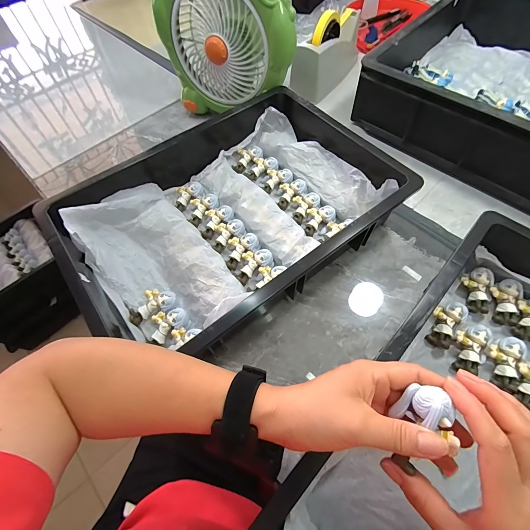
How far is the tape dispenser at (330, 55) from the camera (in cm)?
62.9
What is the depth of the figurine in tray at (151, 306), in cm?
40.2
